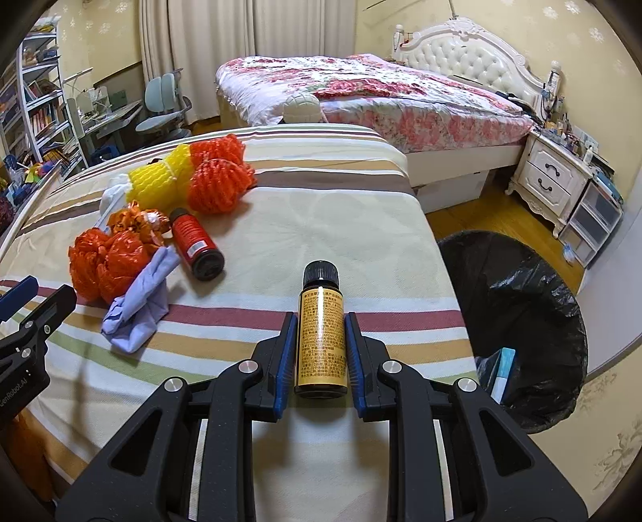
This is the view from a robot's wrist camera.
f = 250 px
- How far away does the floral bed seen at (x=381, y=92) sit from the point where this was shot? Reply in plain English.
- It's roughly 24.3 inches from the lens.
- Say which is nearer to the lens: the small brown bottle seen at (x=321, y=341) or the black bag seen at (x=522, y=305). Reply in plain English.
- It's the small brown bottle.
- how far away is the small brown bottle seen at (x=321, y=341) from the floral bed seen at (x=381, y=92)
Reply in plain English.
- Best guess: 30.4 inches.
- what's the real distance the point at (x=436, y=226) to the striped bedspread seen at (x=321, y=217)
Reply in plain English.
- Looks like 44.3 inches.
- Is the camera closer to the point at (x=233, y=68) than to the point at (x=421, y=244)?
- Nope.
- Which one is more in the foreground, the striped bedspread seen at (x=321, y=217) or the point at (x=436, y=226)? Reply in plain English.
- the striped bedspread seen at (x=321, y=217)
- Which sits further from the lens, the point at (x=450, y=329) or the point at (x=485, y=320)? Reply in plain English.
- The point at (x=485, y=320) is the more distant one.
